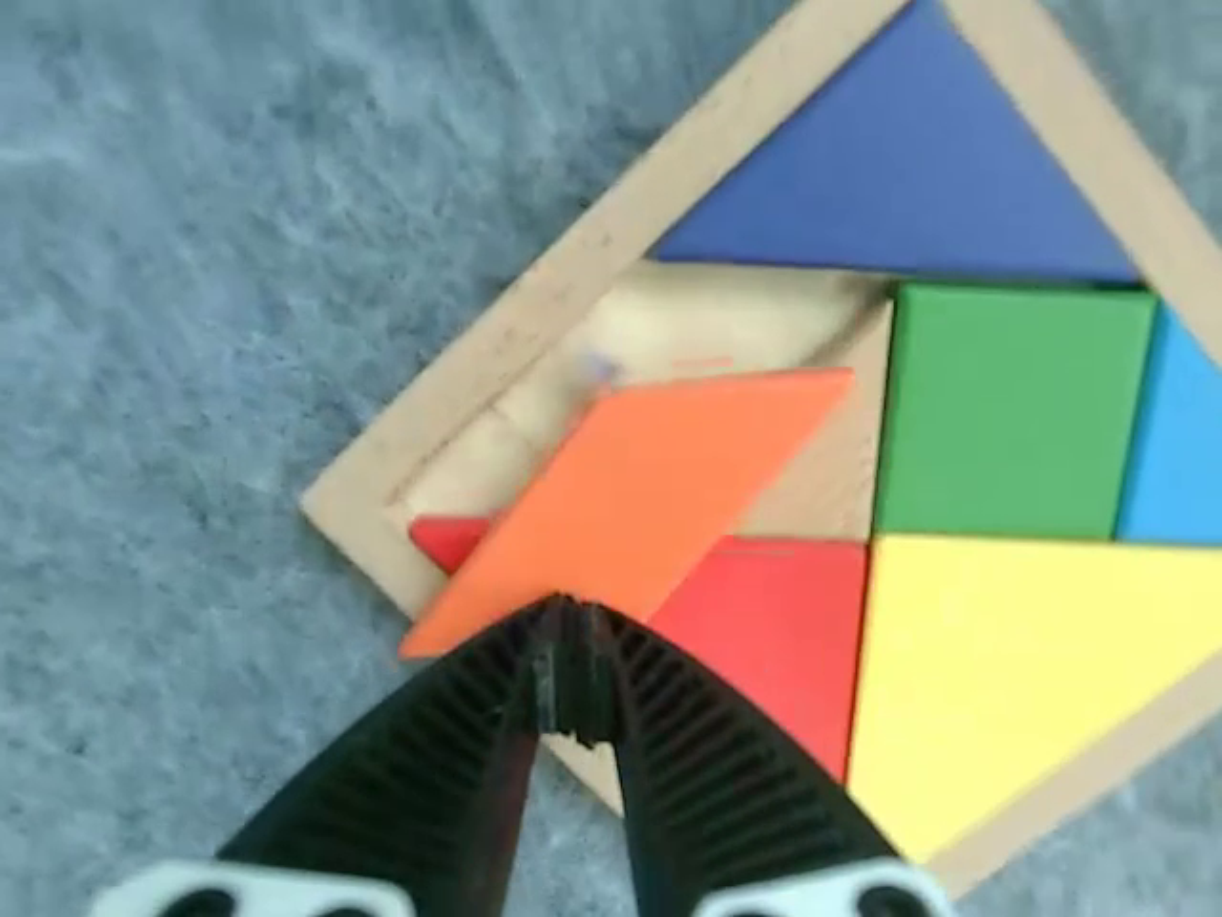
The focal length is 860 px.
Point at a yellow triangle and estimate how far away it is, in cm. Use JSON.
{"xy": [1033, 658], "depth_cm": 13.1}
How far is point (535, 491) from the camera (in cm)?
12.4
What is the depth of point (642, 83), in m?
0.119
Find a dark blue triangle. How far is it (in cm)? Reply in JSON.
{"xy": [898, 172], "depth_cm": 11.3}
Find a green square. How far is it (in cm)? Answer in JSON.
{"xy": [1014, 409], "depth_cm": 12.1}
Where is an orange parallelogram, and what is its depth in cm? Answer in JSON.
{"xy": [642, 488], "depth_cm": 12.3}
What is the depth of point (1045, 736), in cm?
13.5
